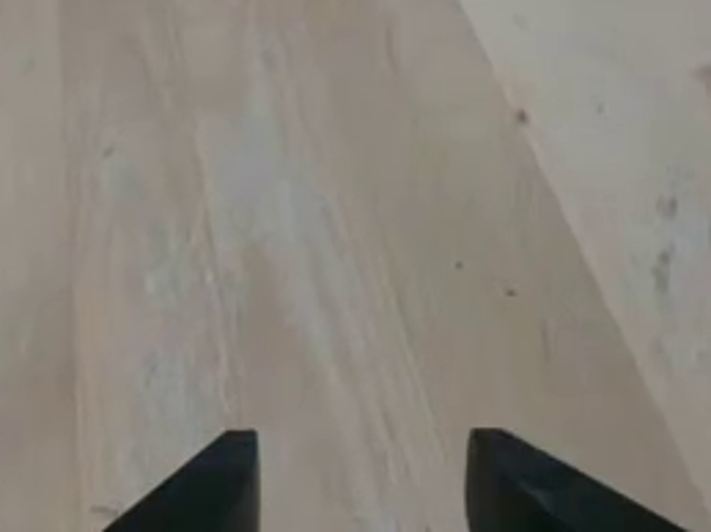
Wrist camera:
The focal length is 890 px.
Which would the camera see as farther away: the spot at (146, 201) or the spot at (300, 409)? Probably the spot at (146, 201).
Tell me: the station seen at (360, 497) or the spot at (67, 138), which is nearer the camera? That's the station seen at (360, 497).
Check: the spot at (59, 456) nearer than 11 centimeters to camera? no
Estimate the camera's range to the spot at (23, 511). It's about 22.4 centimeters away.
